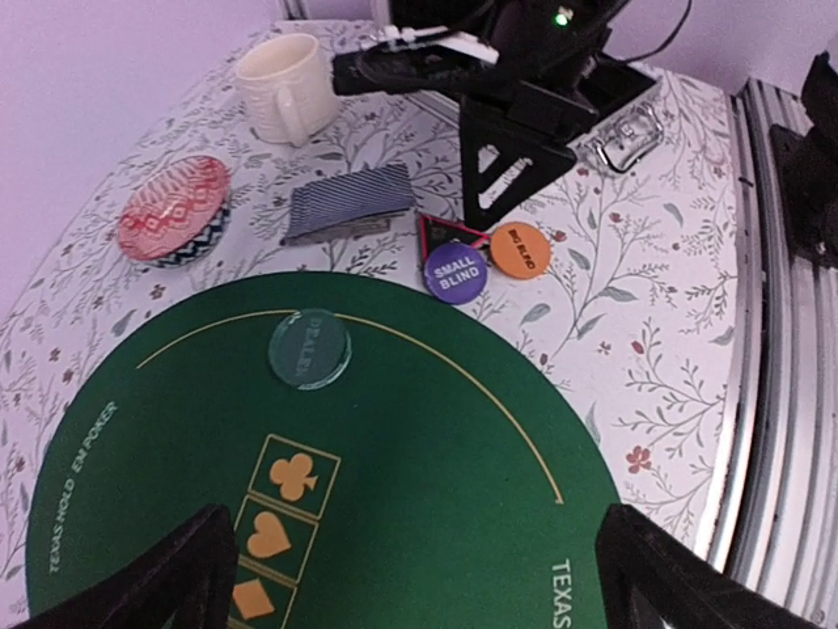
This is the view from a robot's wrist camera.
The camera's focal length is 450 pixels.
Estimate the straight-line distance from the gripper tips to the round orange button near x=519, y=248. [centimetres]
26.4 cm.
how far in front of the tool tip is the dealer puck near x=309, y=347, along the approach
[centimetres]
20.5 cm.
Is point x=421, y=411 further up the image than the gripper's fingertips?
Yes.
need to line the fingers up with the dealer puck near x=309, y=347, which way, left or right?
Left.
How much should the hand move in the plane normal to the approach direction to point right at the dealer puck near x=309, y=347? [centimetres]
Left: 7.6 cm and down: 7.0 cm.
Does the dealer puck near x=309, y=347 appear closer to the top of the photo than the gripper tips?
Yes.
